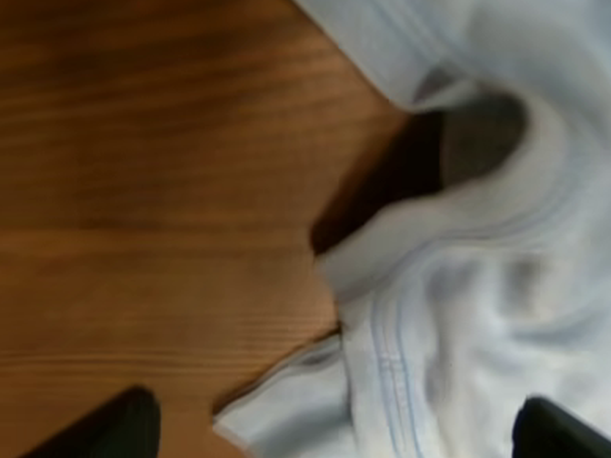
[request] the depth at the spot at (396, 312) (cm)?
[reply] 17.4
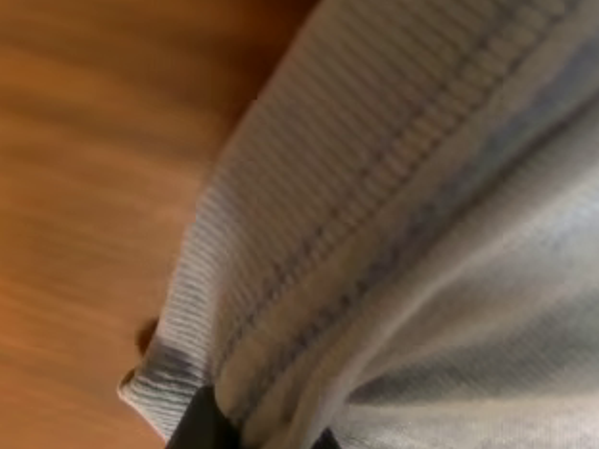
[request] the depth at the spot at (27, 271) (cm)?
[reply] 9.3
